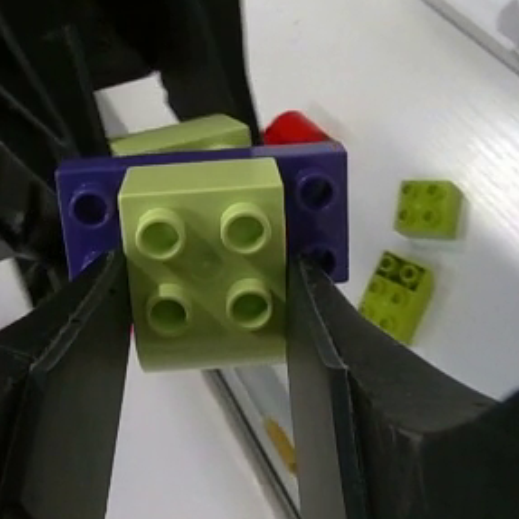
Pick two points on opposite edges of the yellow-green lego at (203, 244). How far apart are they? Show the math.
Real size ≈ 4.2 cm
Edge pixels: (198, 164), (211, 366)
Size in pixels = √((211 − 198)² + (366 − 164)²) = 202 px
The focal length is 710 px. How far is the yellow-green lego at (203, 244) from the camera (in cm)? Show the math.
Depth = focal length × real size / size in pixels = 710 × 4.2 / 202 = 14.8 cm
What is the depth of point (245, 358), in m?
0.147
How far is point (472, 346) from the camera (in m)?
0.390
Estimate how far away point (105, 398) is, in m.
0.114
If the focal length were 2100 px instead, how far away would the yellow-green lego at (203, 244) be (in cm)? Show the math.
Depth = focal length × real size / size in pixels = 2100 × 4.2 / 202 = 43.7 cm
